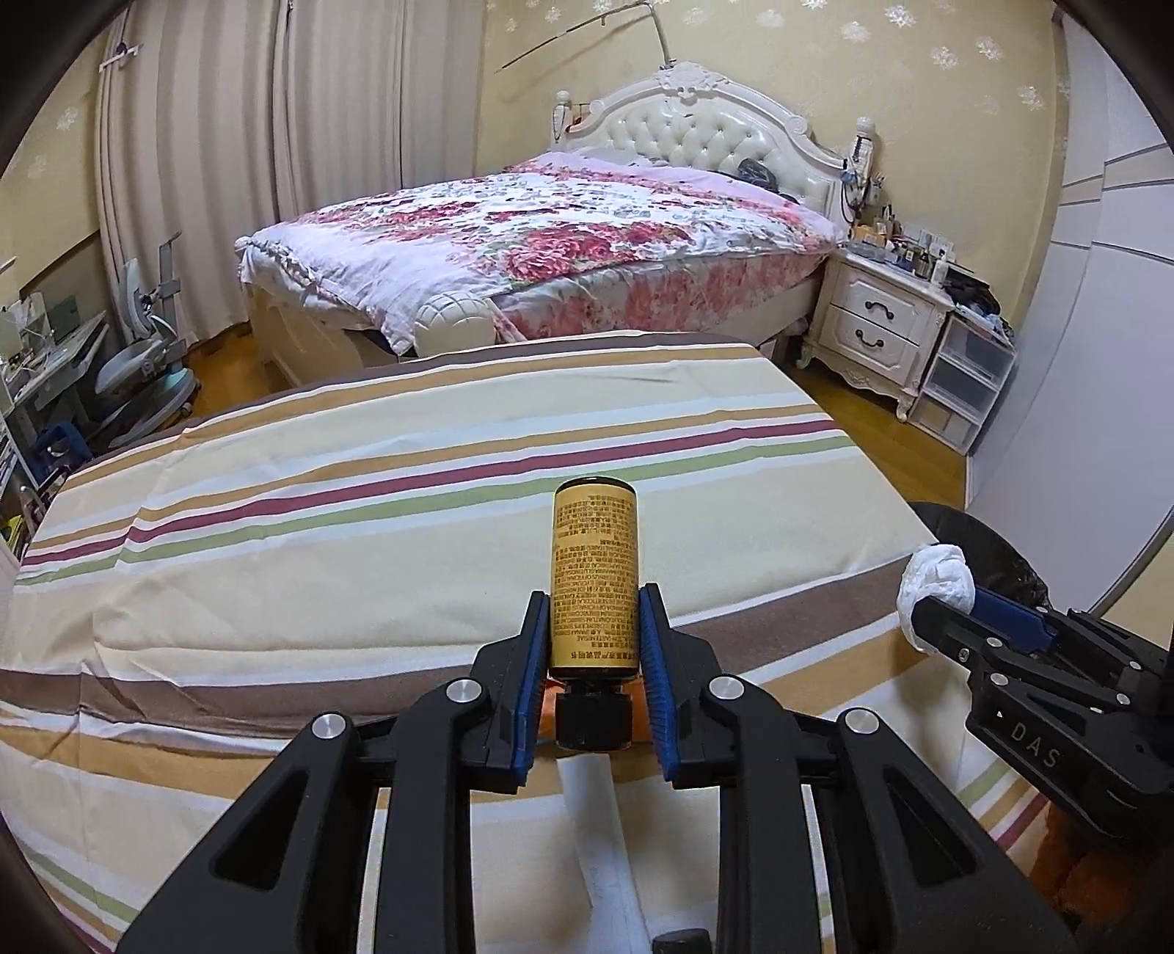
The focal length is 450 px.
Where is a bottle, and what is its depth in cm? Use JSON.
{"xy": [593, 551], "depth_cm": 11.1}
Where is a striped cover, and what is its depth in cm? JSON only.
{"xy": [291, 558], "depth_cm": 20.3}
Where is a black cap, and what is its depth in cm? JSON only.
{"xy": [588, 720], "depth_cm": 9.9}
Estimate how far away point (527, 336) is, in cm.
56.7
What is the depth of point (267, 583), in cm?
18.9
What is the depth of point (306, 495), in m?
0.236
